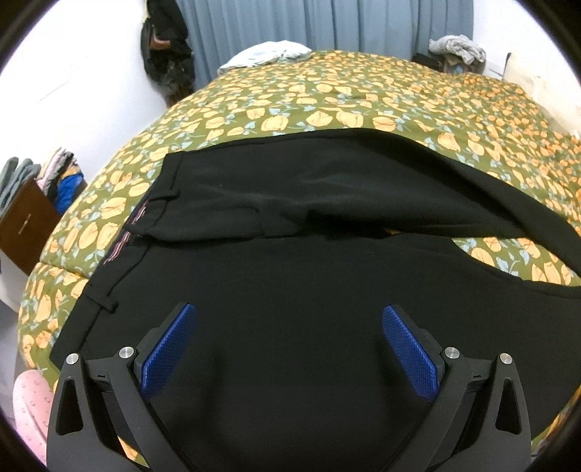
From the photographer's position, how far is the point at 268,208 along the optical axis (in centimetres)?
18.5

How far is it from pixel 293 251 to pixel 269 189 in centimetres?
9.5

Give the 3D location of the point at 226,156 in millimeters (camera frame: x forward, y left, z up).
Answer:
(297, 88, 119)

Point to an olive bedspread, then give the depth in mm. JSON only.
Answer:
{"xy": [363, 102], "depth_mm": 422}

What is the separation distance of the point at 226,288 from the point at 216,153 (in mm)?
230

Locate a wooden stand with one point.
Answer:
[22, 225]

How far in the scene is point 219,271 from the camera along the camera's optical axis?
0.563 feet

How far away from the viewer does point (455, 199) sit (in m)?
0.207

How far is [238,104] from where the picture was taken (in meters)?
0.466

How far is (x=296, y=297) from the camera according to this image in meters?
0.153

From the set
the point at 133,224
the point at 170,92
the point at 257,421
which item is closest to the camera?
the point at 257,421

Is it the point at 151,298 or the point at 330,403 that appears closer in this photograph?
the point at 330,403

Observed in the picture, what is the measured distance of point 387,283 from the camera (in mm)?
152

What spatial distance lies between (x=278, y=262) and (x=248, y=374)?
0.085m

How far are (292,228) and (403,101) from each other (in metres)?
0.562

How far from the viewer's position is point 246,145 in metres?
0.315

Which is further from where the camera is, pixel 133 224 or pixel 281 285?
pixel 133 224

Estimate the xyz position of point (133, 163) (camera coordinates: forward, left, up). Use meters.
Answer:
(0.361, 0.316, 0.157)

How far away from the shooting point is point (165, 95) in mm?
1792
